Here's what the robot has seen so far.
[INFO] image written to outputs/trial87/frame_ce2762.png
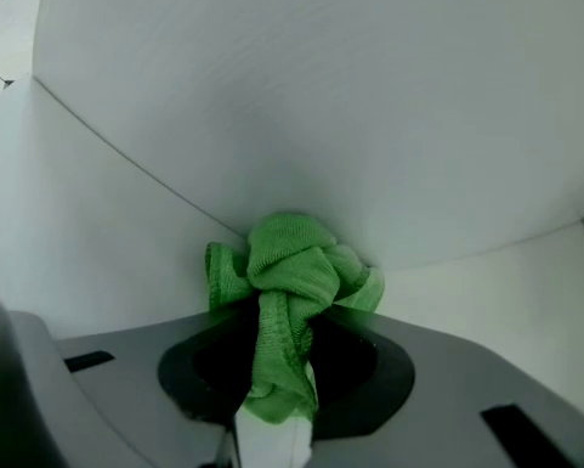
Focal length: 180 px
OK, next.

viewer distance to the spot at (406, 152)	5.5 cm
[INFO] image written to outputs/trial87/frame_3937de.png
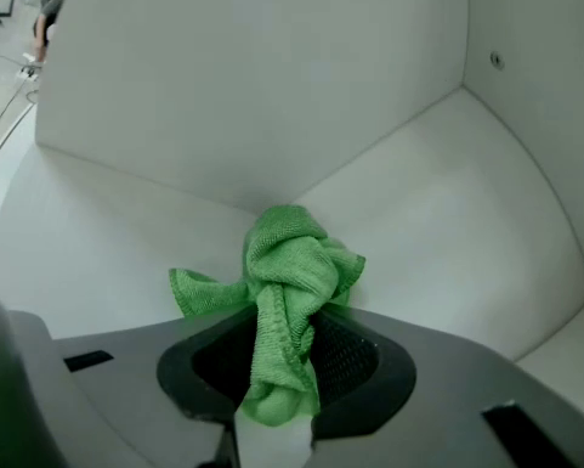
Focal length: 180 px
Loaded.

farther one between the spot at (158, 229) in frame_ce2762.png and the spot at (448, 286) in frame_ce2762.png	the spot at (448, 286) in frame_ce2762.png
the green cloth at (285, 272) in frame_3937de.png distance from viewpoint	7.7 cm
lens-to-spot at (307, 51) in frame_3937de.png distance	7.7 cm
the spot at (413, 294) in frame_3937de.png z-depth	15.0 cm
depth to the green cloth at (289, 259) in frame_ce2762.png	7.5 cm
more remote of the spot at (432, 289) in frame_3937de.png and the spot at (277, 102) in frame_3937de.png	the spot at (432, 289) in frame_3937de.png
